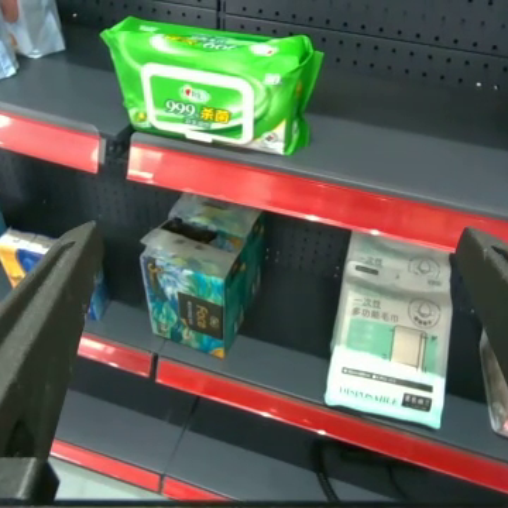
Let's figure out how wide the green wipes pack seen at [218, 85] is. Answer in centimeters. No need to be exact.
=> 11
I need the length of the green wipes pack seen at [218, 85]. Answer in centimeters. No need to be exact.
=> 19
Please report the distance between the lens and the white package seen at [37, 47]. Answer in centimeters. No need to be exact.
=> 60
